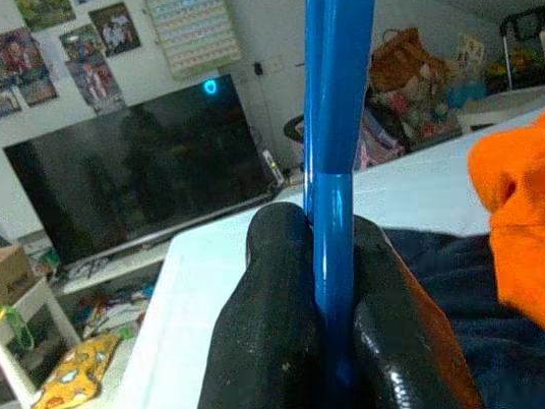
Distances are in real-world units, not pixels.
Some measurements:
Input: Next, the distance between the point at (511, 377) and the point at (349, 110). Roughly is fine.
Output: Approx. 18 cm.
Input: Estimate how far from the lens the point at (404, 310) is. Roughly is fine.
Output: Approx. 6 cm.
Input: What's the distance from my viewpoint to the point at (335, 155)? Roughly is fine.
Output: Approx. 7 cm.
Input: Straight-line distance, the point at (335, 155) to the point at (177, 323)? Roughly is fine.
Output: Approx. 41 cm.
Input: what is distance of the point at (511, 377) to the camera
Roughly is fine.
Output: Approx. 18 cm.
